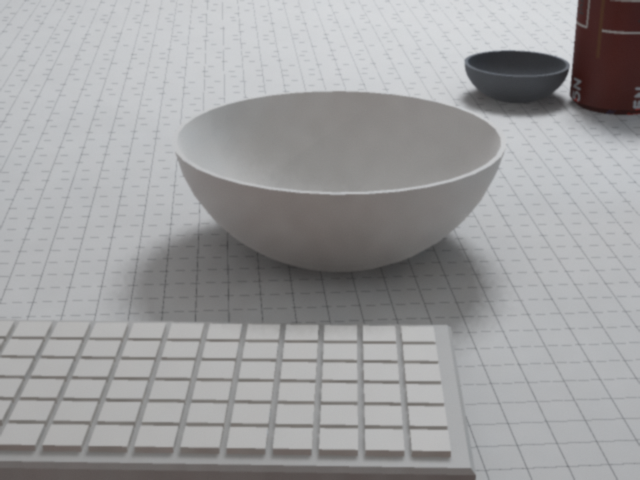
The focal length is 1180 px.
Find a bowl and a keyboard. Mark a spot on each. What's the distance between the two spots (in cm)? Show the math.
Bowl: at (338, 160), depth ≈ 78.2 cm
Keyboard: at (230, 401), depth ≈ 52.3 cm
Offset across the image ≈ 13.5 cm
Depth offset = 78.2 - 52.3 = 25.9 cm
Distance = √(offset across the image² + depth offset²) = √(13.5² + 25.9²) = 29.2 cm
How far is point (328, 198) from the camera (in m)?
0.61
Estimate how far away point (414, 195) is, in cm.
61.6
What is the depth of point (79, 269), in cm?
68.6
